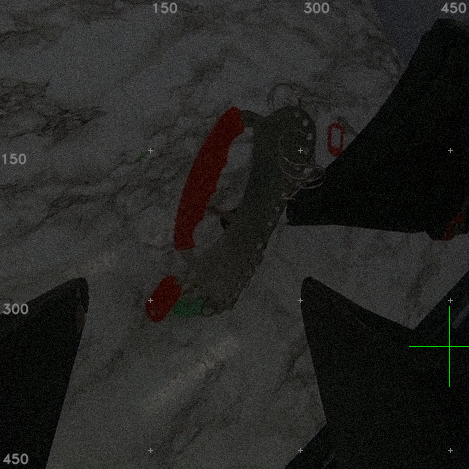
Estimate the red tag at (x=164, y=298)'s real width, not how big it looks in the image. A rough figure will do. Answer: ~20 mm
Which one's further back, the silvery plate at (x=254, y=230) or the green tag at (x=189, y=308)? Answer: the green tag
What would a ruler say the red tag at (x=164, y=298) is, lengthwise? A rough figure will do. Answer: ~40 mm
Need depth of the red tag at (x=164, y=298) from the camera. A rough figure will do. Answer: ~328 mm
